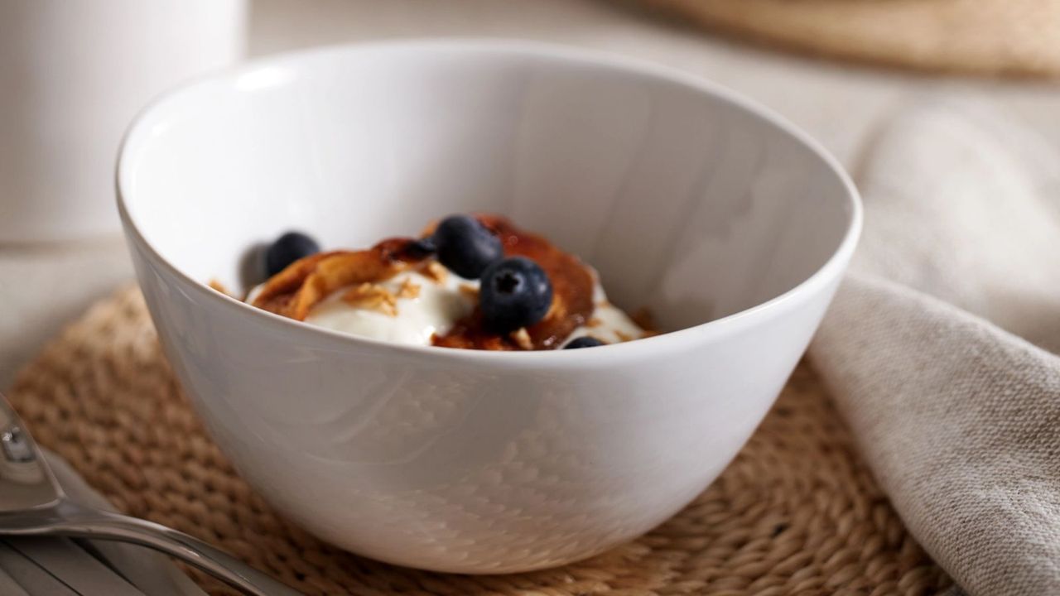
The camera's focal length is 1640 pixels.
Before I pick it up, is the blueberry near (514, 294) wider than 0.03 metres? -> no
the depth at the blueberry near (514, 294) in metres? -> The blueberry near (514, 294) sits about 0.32 metres away.
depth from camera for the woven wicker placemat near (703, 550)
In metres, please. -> Close to 0.33 metres.
